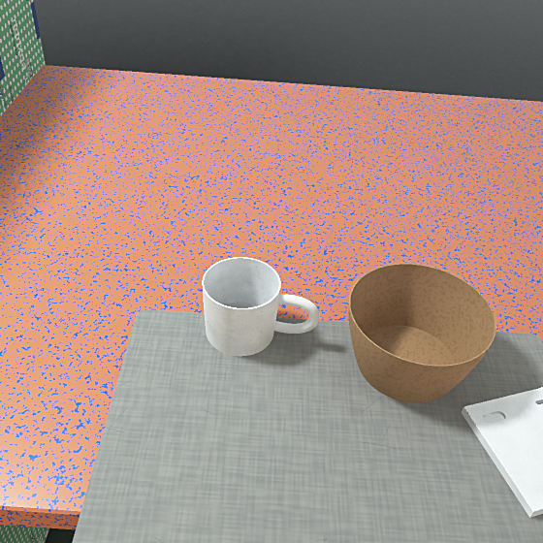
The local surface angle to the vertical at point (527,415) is 90°.
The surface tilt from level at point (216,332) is 87°.
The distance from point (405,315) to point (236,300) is 17.4 centimetres.
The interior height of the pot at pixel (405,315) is 6.8 centimetres.
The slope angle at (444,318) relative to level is 74°.
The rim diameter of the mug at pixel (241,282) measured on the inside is 7.1 centimetres.
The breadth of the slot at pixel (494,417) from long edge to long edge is 1.0 centimetres.
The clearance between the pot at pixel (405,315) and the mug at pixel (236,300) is 2.8 centimetres.
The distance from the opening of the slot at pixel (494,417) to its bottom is 0.3 centimetres.
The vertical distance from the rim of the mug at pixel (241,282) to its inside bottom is 5.7 centimetres.
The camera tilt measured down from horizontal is 41°.
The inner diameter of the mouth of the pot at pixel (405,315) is 12.8 centimetres.
